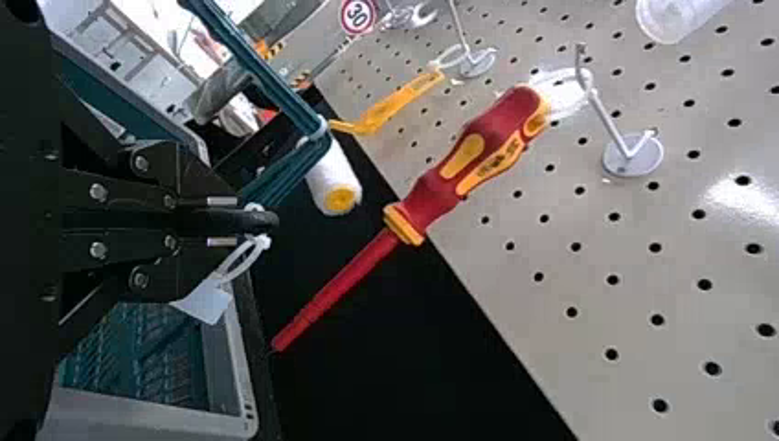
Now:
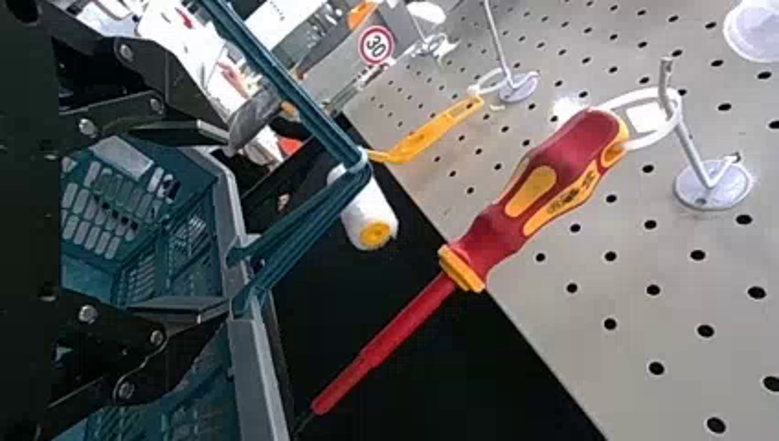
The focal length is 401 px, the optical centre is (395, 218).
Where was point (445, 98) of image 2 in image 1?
[411, 72]
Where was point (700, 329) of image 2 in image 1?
[609, 279]
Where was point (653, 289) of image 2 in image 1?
[575, 246]
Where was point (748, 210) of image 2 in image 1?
[657, 178]
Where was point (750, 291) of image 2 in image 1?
[651, 246]
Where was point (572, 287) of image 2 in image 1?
[510, 245]
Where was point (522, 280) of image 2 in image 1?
[469, 239]
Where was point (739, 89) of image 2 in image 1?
[664, 70]
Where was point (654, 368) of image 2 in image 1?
[570, 312]
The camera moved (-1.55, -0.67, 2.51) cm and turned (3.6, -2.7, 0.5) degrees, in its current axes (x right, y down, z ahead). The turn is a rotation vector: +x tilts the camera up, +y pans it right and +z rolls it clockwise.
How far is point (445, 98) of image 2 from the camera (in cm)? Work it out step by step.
In image 1: (411, 72)
Lens distortion: small
With the camera's turn undone = (411, 72) rotated by (-3.6, 2.7, -0.5) degrees = (428, 99)
Parallax in x = 428 - 445 = -17 px
Pixels from centre = 428 - 395 = 33 px
Depth = (focal length * move right - pixels from centre * move ahead) / parallax = (401 * (-1.55) - 33 * 2.51) / (-17) = (-621.55 - 82.83) / (-17) = -704.38 / (-17) = 41.4 cm
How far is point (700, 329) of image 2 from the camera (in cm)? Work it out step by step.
In image 1: (609, 279)
Lens distortion: small
With the camera's turn undone = (609, 279) rotated by (-3.6, 2.7, -0.5) degrees = (637, 305)
Parallax in x = 637 - 700 = -63 px
Pixels from centre = 637 - 395 = 242 px
Depth = (focal length * move right - pixels from centre * move ahead) / parallax = (401 * (-1.55) - 242 * 2.51) / (-63) = (-621.55 - 607.42) / (-63) = -1228.97 / (-63) = 19.5 cm
